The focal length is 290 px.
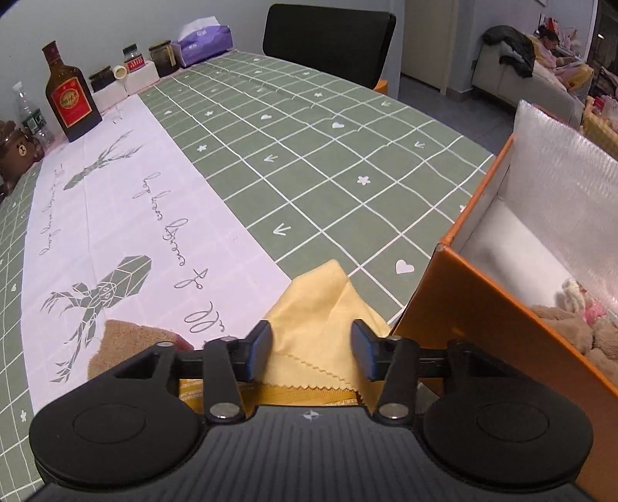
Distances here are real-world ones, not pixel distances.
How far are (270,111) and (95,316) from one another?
0.341 m

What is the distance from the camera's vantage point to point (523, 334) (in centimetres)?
7.8

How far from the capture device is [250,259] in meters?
0.230

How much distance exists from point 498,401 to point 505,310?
1.49 inches

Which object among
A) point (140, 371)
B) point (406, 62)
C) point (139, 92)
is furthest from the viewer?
point (406, 62)

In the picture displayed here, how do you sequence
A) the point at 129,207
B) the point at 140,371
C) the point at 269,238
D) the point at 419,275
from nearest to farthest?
the point at 140,371, the point at 419,275, the point at 269,238, the point at 129,207

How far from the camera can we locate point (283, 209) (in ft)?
0.846

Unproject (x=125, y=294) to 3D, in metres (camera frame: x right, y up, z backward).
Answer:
(-0.164, -0.034, -0.217)

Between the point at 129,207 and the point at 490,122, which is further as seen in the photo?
the point at 490,122

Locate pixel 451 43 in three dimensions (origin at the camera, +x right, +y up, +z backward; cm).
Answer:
(107.4, 163.1, -153.6)

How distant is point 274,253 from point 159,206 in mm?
150

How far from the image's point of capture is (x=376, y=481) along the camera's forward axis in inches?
1.52

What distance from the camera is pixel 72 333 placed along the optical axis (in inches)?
7.67

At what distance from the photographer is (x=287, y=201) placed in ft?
0.864

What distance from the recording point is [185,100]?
447 mm

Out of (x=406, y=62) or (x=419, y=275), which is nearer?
(x=419, y=275)

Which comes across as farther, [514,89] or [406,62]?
[406,62]

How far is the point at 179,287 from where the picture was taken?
21.8 centimetres

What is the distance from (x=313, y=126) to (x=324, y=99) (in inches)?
3.39

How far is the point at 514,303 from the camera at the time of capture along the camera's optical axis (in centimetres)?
7.5

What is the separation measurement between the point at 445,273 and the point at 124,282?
0.255m

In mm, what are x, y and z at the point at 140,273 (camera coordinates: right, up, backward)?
(-154, -15, -228)
